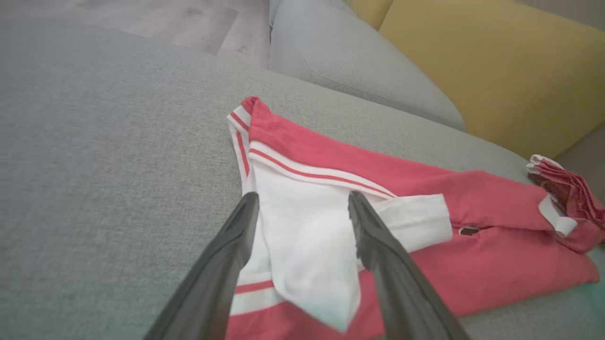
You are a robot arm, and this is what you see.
Which one is more distant from the lens: the surface at (534,210) or the surface at (339,250)? Return JSON.

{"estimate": "surface at (534,210)"}

Which one is more distant from the lens: the surface at (244,212) or the surface at (498,154)? Return JSON.

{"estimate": "surface at (498,154)"}

Which one is more distant from the lens: the surface at (236,238) or the surface at (70,250)? Return JSON.

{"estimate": "surface at (70,250)"}

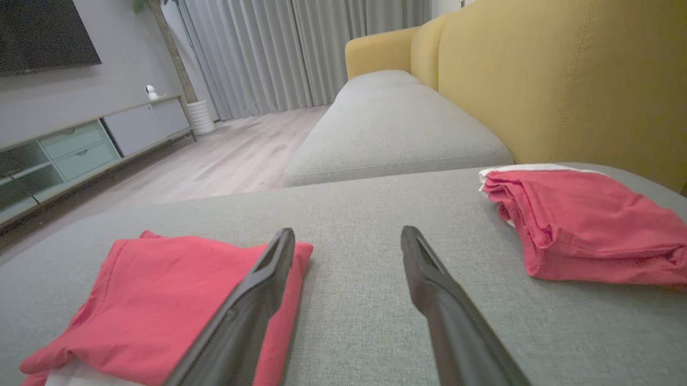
Which one is more distant from the lens: the surface at (95,354) or the surface at (313,95)? Return JSON.

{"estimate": "surface at (313,95)"}

Which one is more distant from the lens: the surface at (145,136) or the surface at (603,177)? Return JSON.

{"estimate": "surface at (145,136)"}

Which one is more distant from the lens: the surface at (300,53) or the surface at (466,87)? Return JSON.

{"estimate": "surface at (300,53)"}

